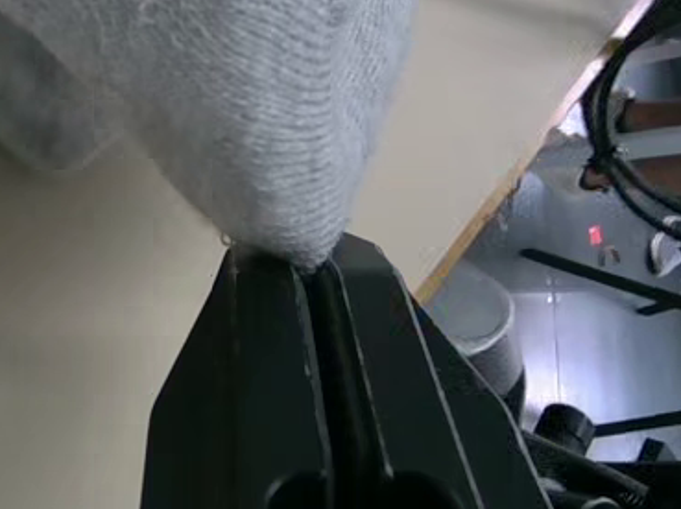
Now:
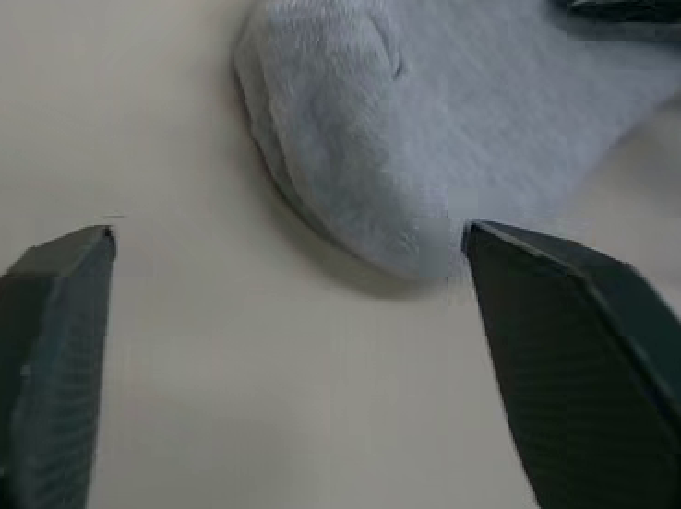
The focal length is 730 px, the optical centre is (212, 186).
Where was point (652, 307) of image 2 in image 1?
on the gripper
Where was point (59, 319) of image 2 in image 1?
on the gripper
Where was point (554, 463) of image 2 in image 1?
on the gripper
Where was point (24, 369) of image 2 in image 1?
on the gripper
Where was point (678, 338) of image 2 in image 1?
on the gripper
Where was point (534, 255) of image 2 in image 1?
on the gripper
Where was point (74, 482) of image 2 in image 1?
on the gripper
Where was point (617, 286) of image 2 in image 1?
on the gripper
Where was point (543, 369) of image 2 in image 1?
on the gripper
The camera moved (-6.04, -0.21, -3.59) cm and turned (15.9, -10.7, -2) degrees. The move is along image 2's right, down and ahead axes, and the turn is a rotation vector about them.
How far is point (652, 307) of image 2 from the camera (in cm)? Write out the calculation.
Same point in image 1: it moves with the camera, so can't triangulate
Estimated depth ≈ 6.8 cm
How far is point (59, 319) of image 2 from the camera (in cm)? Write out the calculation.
Same point in image 1: it moves with the camera, so can't triangulate
Estimated depth ≈ 7.0 cm
